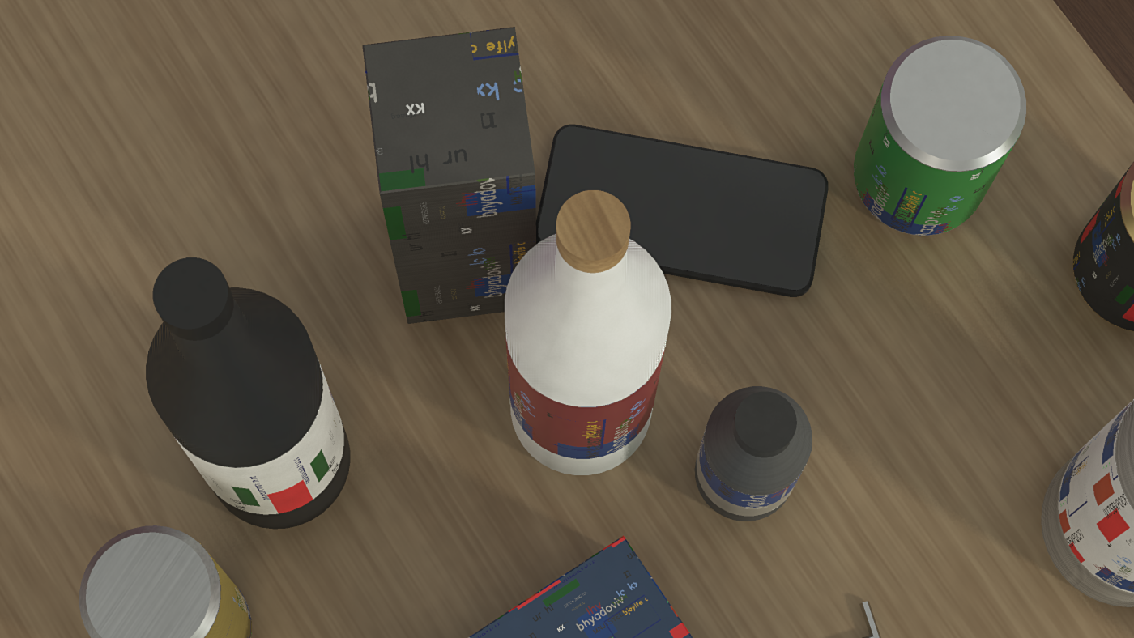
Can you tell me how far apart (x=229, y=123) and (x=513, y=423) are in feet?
0.776

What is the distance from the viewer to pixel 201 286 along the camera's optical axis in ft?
2.828

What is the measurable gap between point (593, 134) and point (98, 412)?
30.8 cm

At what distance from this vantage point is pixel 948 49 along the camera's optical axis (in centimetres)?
110.1

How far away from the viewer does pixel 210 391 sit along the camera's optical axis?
3.045ft

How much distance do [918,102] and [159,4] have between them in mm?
434

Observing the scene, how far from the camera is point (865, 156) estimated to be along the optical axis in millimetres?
1154

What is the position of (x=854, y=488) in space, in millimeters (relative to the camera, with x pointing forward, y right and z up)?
(1148, 153, -90)

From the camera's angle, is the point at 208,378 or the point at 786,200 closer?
the point at 208,378

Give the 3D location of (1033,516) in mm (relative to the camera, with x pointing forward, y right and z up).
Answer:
(1145, 247, -105)

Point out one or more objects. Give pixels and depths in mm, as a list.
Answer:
- box (453, 168): 973 mm
- bottle (586, 339): 944 mm

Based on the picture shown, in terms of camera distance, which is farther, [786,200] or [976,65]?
[786,200]

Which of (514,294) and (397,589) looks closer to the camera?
(514,294)

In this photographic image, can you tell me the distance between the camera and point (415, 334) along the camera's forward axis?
1.170 m

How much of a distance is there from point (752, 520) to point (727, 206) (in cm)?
17.4

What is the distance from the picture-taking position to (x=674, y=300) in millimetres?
1177

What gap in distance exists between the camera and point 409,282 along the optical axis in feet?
3.613

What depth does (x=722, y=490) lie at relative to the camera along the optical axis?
109.4 centimetres
